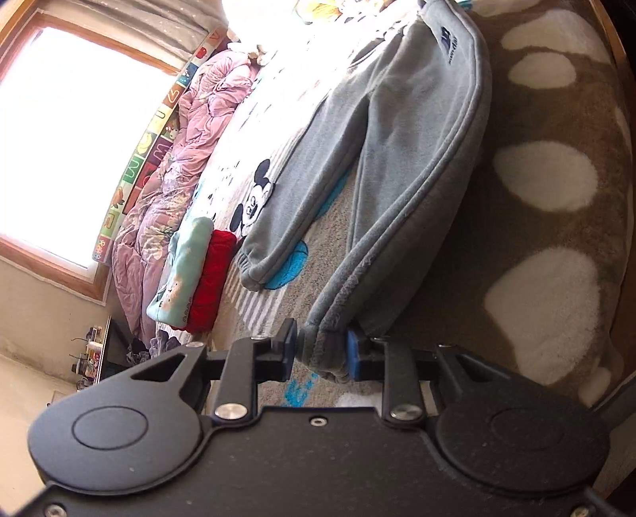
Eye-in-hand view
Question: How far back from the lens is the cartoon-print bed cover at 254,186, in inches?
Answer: 22.3 in

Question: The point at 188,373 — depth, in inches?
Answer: 2.9 in

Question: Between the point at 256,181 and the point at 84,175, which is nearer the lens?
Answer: the point at 256,181

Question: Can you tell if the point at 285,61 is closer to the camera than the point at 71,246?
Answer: yes

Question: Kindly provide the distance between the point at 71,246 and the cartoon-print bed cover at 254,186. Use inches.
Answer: 67.2 in

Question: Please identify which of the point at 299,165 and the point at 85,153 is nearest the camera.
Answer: the point at 299,165

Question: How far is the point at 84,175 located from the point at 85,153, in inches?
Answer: 5.5 in

